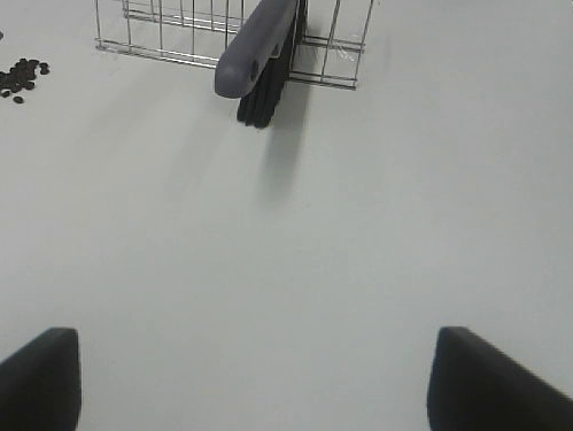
Is the spot at (496, 215) nearer than 1100 mm to the camera or not?
A: No
B: Yes
B
Work out whether the spot at (207, 406) or the beans located at (18, 77) is the more distant one.
A: the spot at (207, 406)
B: the beans located at (18, 77)
B
How far does the camera sit from the spot at (78, 191)?
A: 791 mm
B: 312 mm
C: 196 mm
D: 497 mm
D
